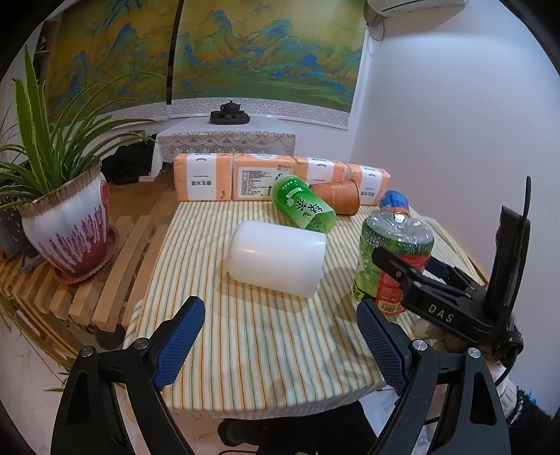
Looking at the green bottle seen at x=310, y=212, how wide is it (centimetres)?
Probably around 5.4 centimetres.
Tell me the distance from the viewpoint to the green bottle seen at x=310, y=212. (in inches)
Approximately 12.0 inches.
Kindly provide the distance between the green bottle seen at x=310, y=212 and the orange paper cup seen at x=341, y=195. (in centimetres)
Close to 10.7 centimetres.
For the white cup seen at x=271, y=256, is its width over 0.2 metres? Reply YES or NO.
NO.
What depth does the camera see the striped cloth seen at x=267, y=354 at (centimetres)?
18.6 centimetres.
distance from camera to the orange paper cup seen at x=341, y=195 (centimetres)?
Its depth is about 37.5 centimetres.
